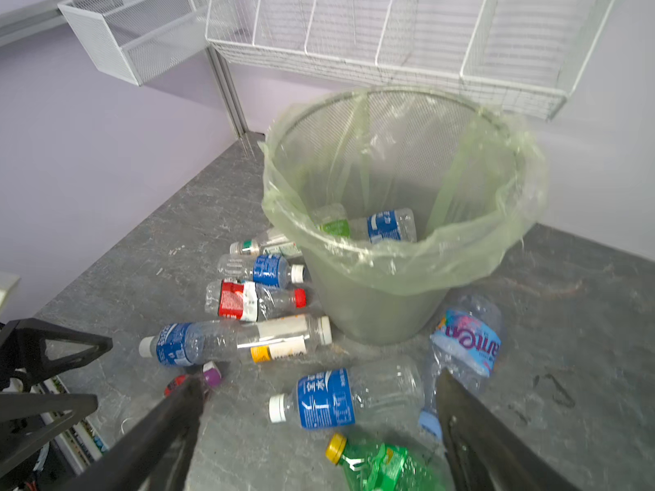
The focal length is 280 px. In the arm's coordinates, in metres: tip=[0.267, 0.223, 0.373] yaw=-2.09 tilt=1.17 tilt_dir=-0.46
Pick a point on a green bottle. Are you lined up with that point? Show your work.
Green bottle: at (378, 466)
Spot straight below the gripper: (349, 457)
Offset right in the picture ≈ 0.034 m
Offset up in the picture ≈ -0.009 m
Picture right, in the arm's axes = (cos(yaw), sin(yaw)) = (cos(-2.09), sin(-2.09)) = (-0.496, -0.868)
Picture up, in the arm's axes = (-sin(yaw), cos(yaw)) = (0.868, -0.496)
Move = offset right × picture right + offset up × picture up = 0.034 × (-0.496, -0.868) + (-0.009) × (0.868, -0.496) = (-0.025, -0.025) m
New position = tip + move = (0.267, 0.223) + (-0.025, -0.025) = (0.242, 0.198) m
Length of the move = √((-0.025)² + (-0.025)²) = 0.035 m
Lined up (within 0.02 m)? 0.035 ≥ 0.02, so no
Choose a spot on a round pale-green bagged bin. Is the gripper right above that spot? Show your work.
Round pale-green bagged bin: at (378, 149)
Spot straight below the gripper: (349, 457)
Offset right in the picture ≈ 0.077 m
Offset up in the picture ≈ 0.343 m
Picture right, in the arm's axes = (cos(yaw), sin(yaw)) = (cos(-2.09), sin(-2.09)) = (-0.496, -0.868)
Picture up, in the arm's axes = (-sin(yaw), cos(yaw)) = (0.868, -0.496)
Move = offset right × picture right + offset up × picture up = 0.077 × (-0.496, -0.868) + 0.343 × (0.868, -0.496) = (0.260, -0.237) m
New position = tip + move = (0.267, 0.223) + (0.260, -0.237) = (0.527, -0.014) m
Length of the move = √(0.260² + (-0.237)²) = 0.352 m
Lined up (within 0.02 m)? 0.352 ≥ 0.02, so no
